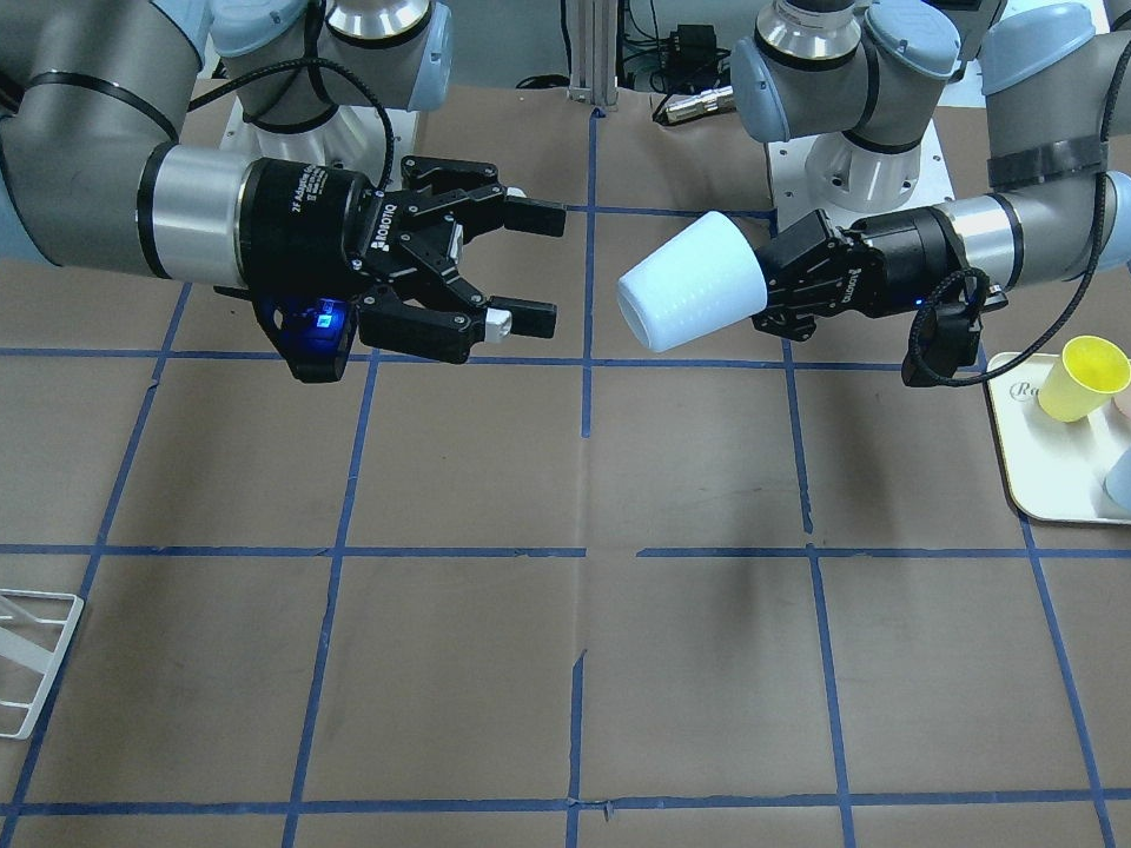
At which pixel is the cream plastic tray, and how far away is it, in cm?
(1055, 471), 91.6 cm
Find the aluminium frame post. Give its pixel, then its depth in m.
(593, 24), 1.092 m
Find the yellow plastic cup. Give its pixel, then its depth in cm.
(1080, 382), 89.9 cm
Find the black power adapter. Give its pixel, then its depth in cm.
(689, 55), 226.4 cm
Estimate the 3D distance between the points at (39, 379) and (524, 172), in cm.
62.6
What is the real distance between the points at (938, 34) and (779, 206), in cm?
27.0
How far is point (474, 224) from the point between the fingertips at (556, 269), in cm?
6.3
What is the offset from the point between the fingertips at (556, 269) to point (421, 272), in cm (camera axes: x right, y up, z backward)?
-7.2, -0.9, 3.7
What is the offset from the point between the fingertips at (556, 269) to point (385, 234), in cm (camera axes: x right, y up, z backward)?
-9.5, 1.4, 2.8
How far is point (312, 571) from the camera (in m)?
0.83
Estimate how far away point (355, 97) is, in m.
0.95
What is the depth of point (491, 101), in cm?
117.7
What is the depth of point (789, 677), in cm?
79.8
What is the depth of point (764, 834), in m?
0.73
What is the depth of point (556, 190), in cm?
110.0
